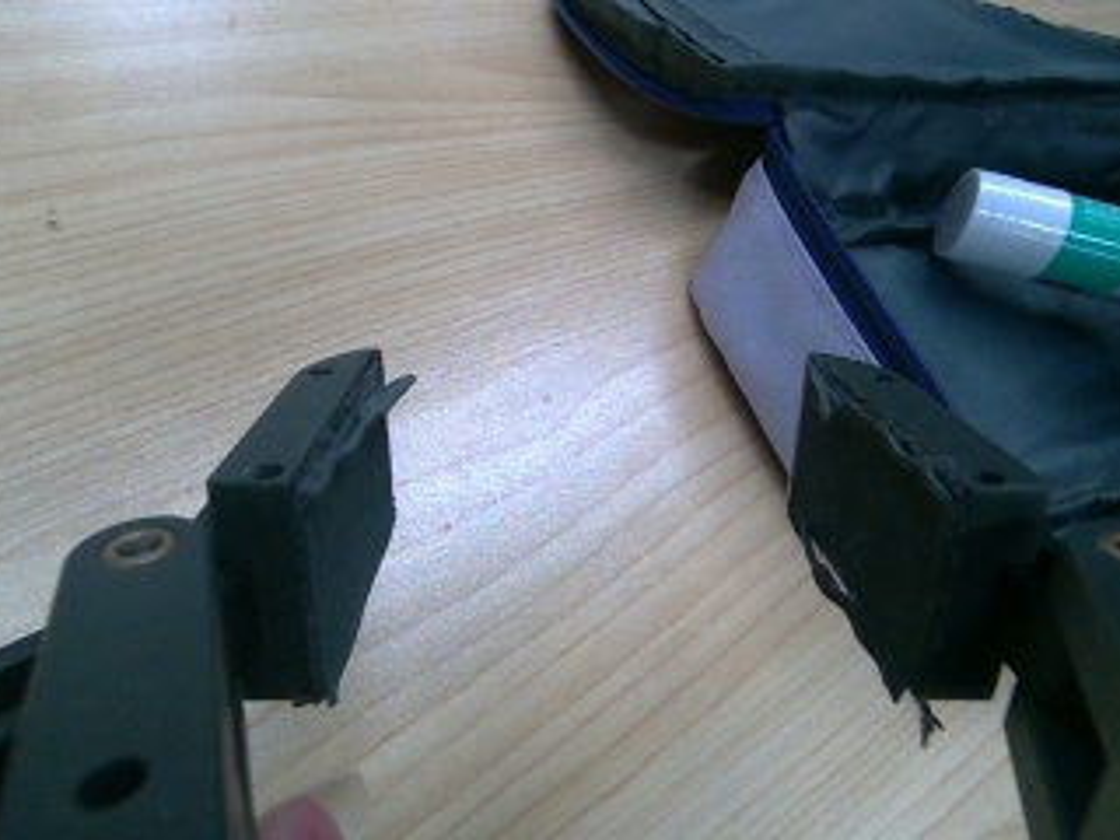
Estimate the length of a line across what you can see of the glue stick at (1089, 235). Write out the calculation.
Real size ~ 2.4 cm
Endpoints: (1077, 287), (1099, 199)
Size in pixels = sqrt((1099 - 1077)**2 + (287 - 199)**2) = 91 px
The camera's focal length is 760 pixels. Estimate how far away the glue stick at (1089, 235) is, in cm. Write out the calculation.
Distance = focal length * real size / size in pixels = 760 * 2.4 / 91 = 20.0 cm
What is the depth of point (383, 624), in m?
0.139
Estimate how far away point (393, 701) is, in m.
0.134
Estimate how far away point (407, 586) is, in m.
0.144
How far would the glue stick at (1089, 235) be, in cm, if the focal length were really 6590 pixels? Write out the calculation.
Distance = focal length * real size / size in pixels = 6590 * 2.4 / 91 = 173.8 cm
